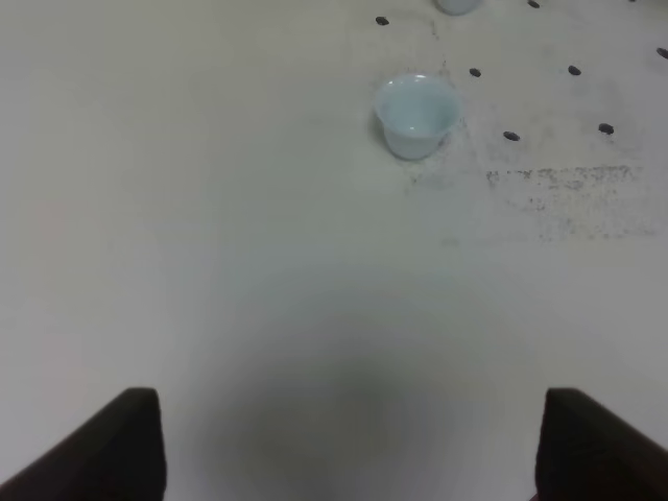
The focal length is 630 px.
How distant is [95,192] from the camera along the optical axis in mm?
426

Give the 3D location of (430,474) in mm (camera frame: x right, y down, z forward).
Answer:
(51, 118, 333)

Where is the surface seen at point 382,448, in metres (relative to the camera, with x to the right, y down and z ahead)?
(0.026, 0.107, 0.339)

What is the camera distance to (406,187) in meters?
0.435

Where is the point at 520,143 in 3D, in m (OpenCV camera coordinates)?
(0.134, -0.074, 0.458)

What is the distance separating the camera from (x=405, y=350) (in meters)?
0.370

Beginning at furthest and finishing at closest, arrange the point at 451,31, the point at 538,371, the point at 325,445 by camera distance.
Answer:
the point at 451,31 > the point at 538,371 > the point at 325,445

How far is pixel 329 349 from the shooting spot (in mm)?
369

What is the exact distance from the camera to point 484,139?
0.460 m

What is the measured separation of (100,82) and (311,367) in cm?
28.0

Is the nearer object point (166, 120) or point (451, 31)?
point (166, 120)

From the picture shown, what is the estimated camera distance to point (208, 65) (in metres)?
0.497

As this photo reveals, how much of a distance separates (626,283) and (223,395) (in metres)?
0.253

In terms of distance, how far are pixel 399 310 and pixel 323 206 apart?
0.091 metres

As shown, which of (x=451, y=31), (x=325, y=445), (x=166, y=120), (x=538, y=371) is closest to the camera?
(x=325, y=445)

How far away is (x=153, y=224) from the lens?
41.3cm

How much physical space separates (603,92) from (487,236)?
16.9cm

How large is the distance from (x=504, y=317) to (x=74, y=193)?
288 millimetres

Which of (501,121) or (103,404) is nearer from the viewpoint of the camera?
(103,404)

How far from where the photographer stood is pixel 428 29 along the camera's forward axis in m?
0.526

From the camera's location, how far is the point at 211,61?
0.500 m

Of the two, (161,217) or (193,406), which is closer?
(193,406)

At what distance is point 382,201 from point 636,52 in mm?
258
